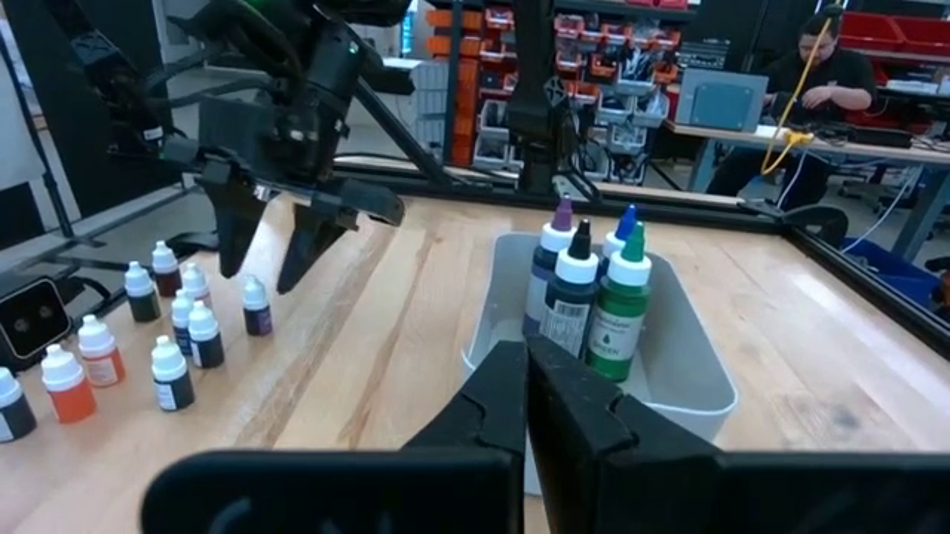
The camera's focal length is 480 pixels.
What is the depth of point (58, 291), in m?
0.346
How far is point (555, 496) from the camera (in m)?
0.080
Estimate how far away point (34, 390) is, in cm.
30.1
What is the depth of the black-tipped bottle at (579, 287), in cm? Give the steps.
Real size ≈ 3.1 cm
Edge pixels: (552, 280), (596, 292)
Apparent size = √((596 − 552)² + (292 − 280)²) = 46 px
Distance from the camera = focal length × real size ÷ apparent size = 480 × 3.1 ÷ 46 = 32.3 cm
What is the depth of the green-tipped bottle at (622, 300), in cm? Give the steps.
Real size ≈ 3.2 cm
Edge pixels: (599, 294), (645, 306)
Apparent size = √((645 − 599)² + (306 − 294)²) = 48 px
Distance from the camera = focal length × real size ÷ apparent size = 480 × 3.2 ÷ 48 = 32.0 cm
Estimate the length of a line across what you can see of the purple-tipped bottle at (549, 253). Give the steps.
Real size ≈ 11.1 cm
Edge pixels: (522, 327), (569, 200)
Apparent size = √((569 − 522)² + (327 − 200)²) = 135 px
